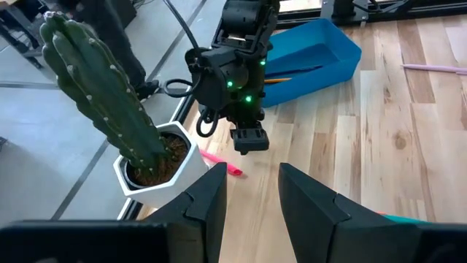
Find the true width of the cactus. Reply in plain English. Around 6.6 cm, I'd say.
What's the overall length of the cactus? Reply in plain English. I'd say 22.1 cm.
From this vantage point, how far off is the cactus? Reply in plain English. Around 24.5 cm.
